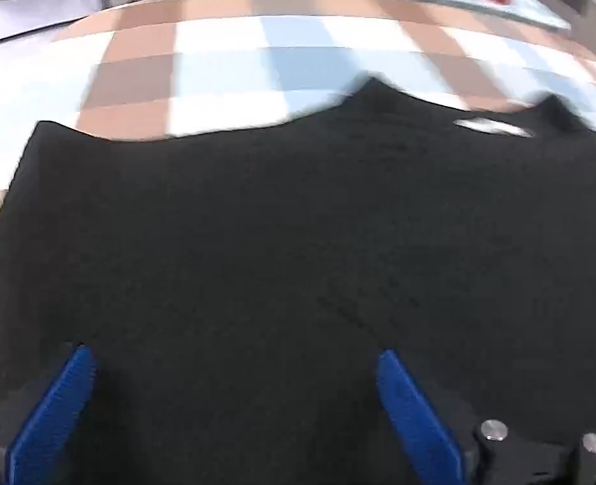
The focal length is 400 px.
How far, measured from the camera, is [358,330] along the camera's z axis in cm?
15.3

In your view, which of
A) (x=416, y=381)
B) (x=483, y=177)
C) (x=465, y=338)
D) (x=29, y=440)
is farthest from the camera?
(x=483, y=177)

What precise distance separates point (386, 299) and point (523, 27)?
1.989ft

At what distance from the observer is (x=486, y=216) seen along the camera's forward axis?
20.3cm

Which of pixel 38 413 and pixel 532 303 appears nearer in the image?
pixel 38 413

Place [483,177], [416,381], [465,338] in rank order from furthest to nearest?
[483,177] → [465,338] → [416,381]

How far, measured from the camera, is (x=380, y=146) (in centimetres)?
22.1

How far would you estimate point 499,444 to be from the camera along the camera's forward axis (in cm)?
6.9

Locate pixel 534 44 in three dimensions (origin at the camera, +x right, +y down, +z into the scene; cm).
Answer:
(36.9, -28.7, 46.4)

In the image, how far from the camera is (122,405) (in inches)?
4.69

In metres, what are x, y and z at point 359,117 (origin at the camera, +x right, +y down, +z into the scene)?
(0.040, -0.077, 0.238)

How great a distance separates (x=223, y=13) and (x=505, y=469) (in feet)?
1.452

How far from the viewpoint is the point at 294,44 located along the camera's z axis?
1.101 ft

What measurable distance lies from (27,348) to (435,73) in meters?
0.380

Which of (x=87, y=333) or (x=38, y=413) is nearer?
(x=38, y=413)

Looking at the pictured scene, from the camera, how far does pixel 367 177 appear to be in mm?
204

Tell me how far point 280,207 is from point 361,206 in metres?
0.040

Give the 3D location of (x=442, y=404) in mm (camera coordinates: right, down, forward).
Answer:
(37, 39, 88)

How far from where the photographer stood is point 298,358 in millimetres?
142

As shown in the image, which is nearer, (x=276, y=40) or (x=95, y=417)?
(x=95, y=417)

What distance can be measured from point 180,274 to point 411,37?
381mm

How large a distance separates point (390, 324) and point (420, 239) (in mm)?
49

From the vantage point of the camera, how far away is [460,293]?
170 mm
